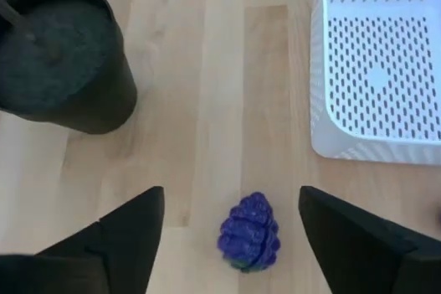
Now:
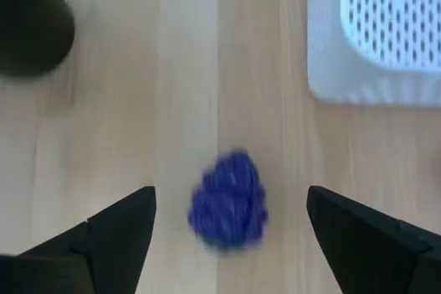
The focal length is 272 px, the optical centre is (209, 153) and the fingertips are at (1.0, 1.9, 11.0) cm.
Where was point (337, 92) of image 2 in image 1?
[332, 151]
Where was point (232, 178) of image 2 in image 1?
[252, 212]
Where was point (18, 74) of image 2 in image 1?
[91, 130]
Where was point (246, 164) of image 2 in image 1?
[263, 201]
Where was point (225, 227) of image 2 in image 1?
[246, 251]
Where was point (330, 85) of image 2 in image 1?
[326, 146]
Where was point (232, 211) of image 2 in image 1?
[252, 237]
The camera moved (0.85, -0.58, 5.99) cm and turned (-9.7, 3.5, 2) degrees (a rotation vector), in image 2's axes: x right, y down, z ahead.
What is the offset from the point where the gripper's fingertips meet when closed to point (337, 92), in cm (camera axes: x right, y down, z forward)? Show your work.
Same point in image 1: (332, 151)
Lens distortion: small
Without the rotation = (332, 151) rotated by (9.7, -3.5, -2) degrees = (313, 101)
Shift in x = 313 - 337 = -24 px
Pixels from centre = 313 - 209 = 104 px
Depth = (focal length · move right - pixels from centre · move ahead) / shift = (272 · 0.85 - 104 · 5.99) / (-24) = (231.2 - 622.96) / (-24) = -391.76 / (-24) = 16.3 cm
Right of the camera = (x - centre x) · depth / focal length = (337 - 209) · 16.3 / 272 = 7.7 cm
Down from the camera = (y - centre y) · depth / focal length = (92 - 153) · 16.3 / 272 = -3.7 cm
Offset = (right, down, depth) - fingertips = (7.7, -3.7, 16.3) - (1.0, 1.9, 11.0) = (6.7, -5.6, 5.3) cm
Between the fingers? no
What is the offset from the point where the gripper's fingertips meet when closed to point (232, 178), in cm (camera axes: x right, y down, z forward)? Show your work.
Same point in image 1: (252, 212)
Lens distortion: small
Without the rotation = (252, 212) rotated by (9.7, -3.5, -2) degrees = (236, 164)
Shift in y = 164 - 178 = -14 px
Pixels from centre = 164 - 153 = 11 px
Depth = (focal length · move down - pixels from centre · move ahead) / shift = (272 · (-0.58) - 11 · 5.99) / (-14) = (-157.76 - 65.89) / (-14) = -223.65 / (-14) = 16.0 cm
Right of the camera = (x - centre x) · depth / focal length = (232 - 209) · 16.0 / 272 = 1.4 cm
Down from the camera = (y - centre y) · depth / focal length = (178 - 153) · 16.0 / 272 = 1.5 cm
Offset = (right, down, depth) - fingertips = (1.4, 1.5, 16.0) - (1.0, 1.9, 11.0) = (0.4, -0.4, 5.0) cm
Between the fingers? no
